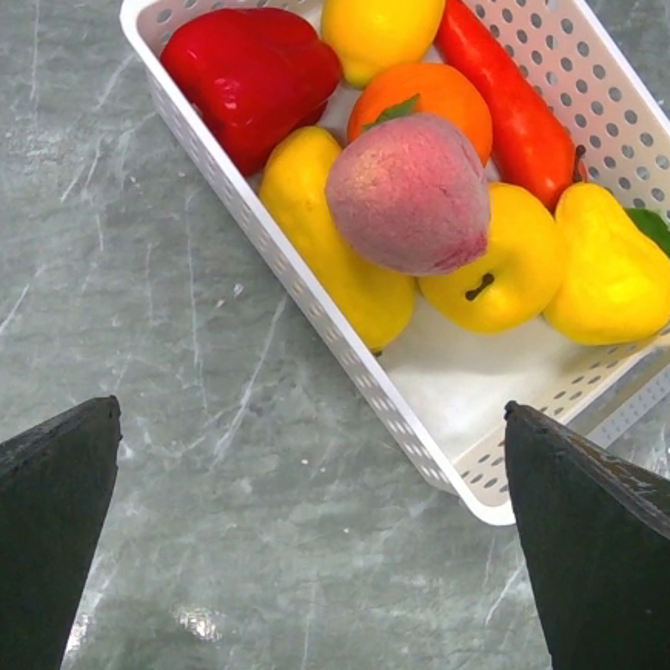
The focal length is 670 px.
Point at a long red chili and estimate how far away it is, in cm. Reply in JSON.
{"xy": [509, 93], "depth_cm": 37.9}
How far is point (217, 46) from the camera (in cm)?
31.2
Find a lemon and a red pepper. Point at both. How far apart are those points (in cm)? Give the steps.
Lemon: at (382, 8), depth ~ 34.5 cm
Red pepper: at (251, 65), depth ~ 31.5 cm
Gap in the image plane ~ 7.7 cm
Depth gap = 34.5 - 31.5 = 3.0 cm
Total distance = sqrt(gap in the image plane**2 + depth gap**2) = sqrt(7.7**2 + 3.0**2) = 8.3 cm
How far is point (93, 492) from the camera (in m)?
0.134
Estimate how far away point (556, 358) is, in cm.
40.4
